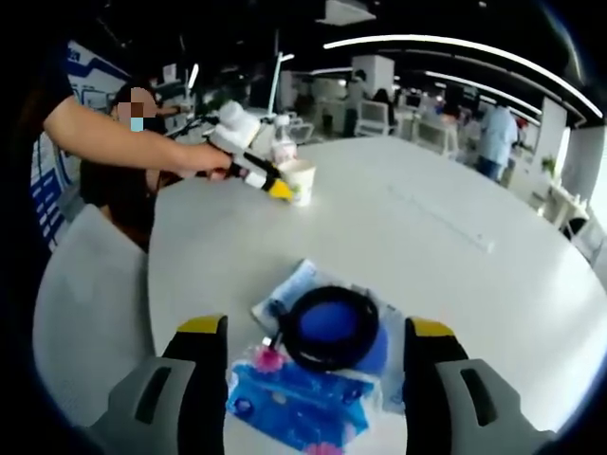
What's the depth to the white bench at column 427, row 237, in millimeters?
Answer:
338
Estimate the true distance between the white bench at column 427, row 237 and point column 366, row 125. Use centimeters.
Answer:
266.8
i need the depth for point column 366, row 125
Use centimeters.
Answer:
248.7
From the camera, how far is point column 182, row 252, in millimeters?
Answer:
311
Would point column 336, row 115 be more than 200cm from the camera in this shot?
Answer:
Yes
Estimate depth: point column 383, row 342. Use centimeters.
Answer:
18.8
